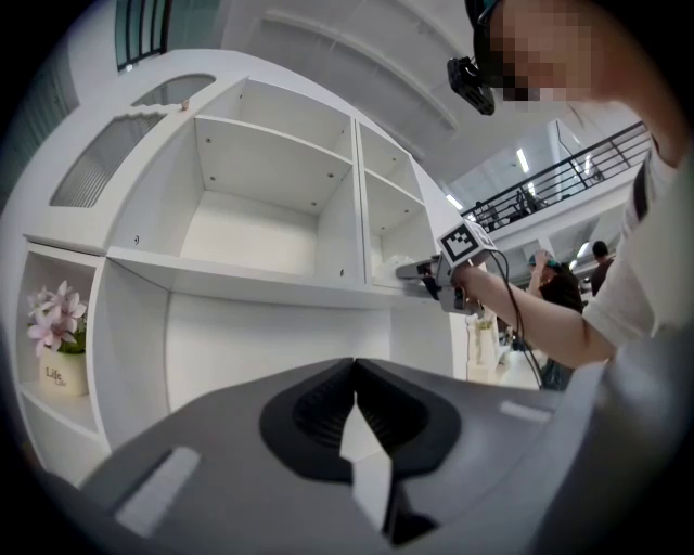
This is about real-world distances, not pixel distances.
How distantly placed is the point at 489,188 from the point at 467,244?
6.15 m

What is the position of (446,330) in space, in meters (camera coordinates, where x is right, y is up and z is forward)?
(0.271, -0.153, 0.411)

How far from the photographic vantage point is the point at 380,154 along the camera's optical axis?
60.6 centimetres

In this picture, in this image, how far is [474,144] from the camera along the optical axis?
3.19 metres

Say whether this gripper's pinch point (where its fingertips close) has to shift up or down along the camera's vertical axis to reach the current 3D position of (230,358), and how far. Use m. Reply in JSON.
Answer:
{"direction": "down", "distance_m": 0.147}

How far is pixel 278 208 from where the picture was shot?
0.49 metres

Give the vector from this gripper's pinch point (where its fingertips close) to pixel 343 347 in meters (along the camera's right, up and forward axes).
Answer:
(-0.029, -0.168, 0.371)

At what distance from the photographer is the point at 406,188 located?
0.60 m

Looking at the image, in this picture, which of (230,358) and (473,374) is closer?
(230,358)

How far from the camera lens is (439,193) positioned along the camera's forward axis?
141.0 cm

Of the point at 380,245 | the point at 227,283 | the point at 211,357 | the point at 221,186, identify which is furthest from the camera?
the point at 380,245

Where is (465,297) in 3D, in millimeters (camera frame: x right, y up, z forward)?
(214, -40, 265)

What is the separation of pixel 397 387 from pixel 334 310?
440 millimetres

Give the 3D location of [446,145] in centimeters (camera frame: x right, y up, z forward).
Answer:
(278.7, 379.0, 358.5)

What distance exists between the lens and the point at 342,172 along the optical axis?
1.280 feet

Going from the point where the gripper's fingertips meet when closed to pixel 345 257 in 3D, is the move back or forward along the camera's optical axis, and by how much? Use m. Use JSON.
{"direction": "forward", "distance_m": 0.223}

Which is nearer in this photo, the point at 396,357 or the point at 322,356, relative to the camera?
the point at 322,356

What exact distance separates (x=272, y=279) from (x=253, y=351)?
274 millimetres

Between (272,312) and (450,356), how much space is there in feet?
1.64

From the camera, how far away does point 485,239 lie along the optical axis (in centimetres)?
24.3

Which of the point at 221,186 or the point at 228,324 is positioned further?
the point at 221,186

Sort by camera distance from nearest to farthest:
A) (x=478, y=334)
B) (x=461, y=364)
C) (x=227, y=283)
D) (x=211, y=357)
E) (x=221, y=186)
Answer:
(x=227, y=283), (x=211, y=357), (x=221, y=186), (x=461, y=364), (x=478, y=334)

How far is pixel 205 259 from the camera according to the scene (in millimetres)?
347

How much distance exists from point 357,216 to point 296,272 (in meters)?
0.26

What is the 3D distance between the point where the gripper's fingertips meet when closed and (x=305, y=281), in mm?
147

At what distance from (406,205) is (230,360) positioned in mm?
683

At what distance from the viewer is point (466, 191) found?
4.32 meters
